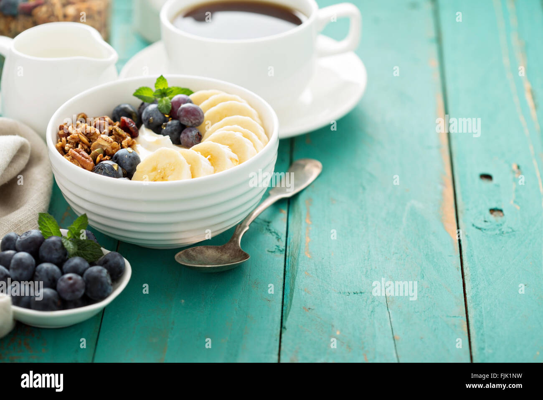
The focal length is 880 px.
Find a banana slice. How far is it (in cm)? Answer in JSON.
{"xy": [238, 123], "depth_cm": 52.3}
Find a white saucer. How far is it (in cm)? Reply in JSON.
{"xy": [301, 111], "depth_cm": 63.6}
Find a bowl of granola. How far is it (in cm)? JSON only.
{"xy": [163, 157], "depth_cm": 48.8}
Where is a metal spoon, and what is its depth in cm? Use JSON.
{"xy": [234, 244], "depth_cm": 51.6}
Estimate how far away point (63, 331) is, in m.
0.472
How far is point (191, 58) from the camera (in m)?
0.596
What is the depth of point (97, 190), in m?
0.477
